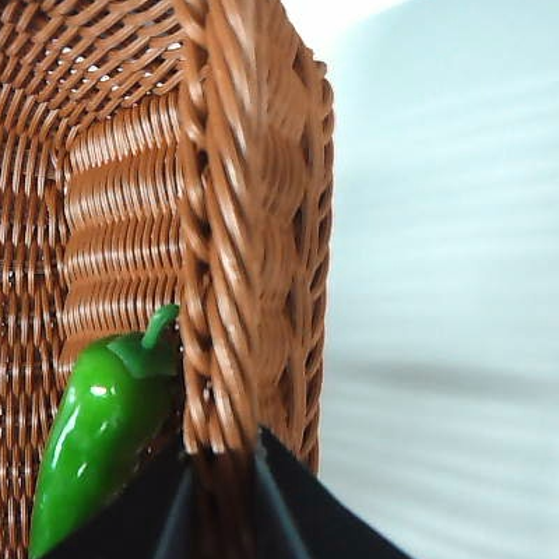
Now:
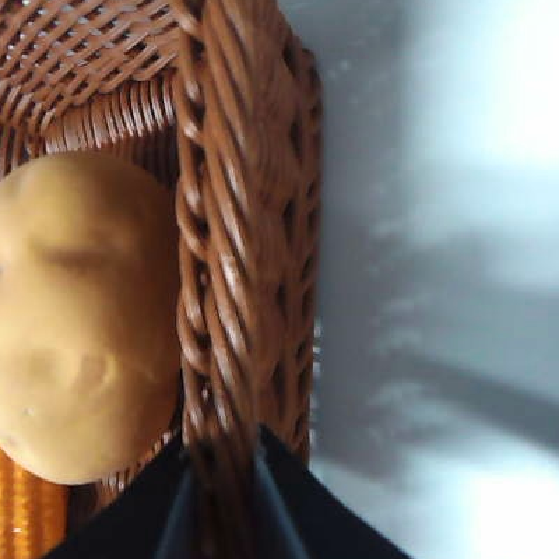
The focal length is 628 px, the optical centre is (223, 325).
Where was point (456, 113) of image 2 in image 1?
[411, 323]
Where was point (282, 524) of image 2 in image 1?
on the gripper
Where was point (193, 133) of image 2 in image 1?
moved
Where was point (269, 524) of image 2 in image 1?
on the gripper
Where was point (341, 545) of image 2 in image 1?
on the gripper
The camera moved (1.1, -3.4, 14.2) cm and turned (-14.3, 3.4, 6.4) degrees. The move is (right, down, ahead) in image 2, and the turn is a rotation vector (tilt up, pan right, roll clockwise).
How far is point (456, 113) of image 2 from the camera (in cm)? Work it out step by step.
In image 1: (411, 323)
Lens distortion: small
Corrected for the turn = (411, 323) rotated by (14.3, -3.4, -6.4) degrees = (367, 145)
Shift in x = 367 - 456 = -89 px
Pixels from centre = 367 - 223 = 144 px
Depth = (focal length * move right - pixels from centre * move ahead) / shift = (628 * 1.1 - 144 * 14.2) / (-89) = (690.8 - 2044.8) / (-89) = -1354 / (-89) = 15.2 cm
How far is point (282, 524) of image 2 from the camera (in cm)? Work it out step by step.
In image 1: it moves with the camera, so can't triangulate
Depth ~ 9.3 cm
